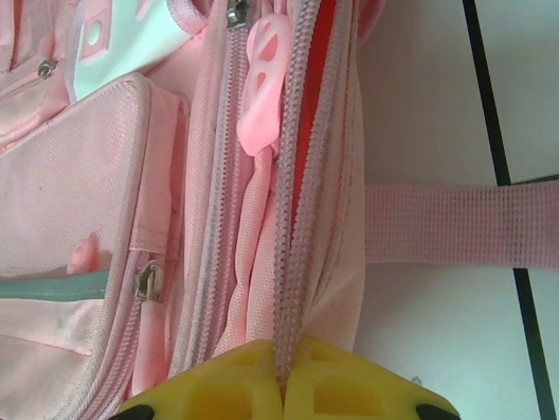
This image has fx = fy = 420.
How far into the scene is the surface at (499,171), counting from the camera?
135 mm.
How far into the scene is the surface at (491,40), counting from the camera?
142 mm.
How far into the scene is the surface at (48,197), counting from the camera?
197 mm.
How far into the scene is the surface at (543,106), counting from the camera?
129 mm.
How far into the scene is the surface at (370,244), counting from the camera?
161 mm.
How far into the scene is the surface at (323,66), counting from the camera?
93 mm.
Report the depth value at the surface at (251,112).
114 mm.
Estimate the true distance between the surface at (323,66) and the surface at (543,106).
My estimate is 80 mm.
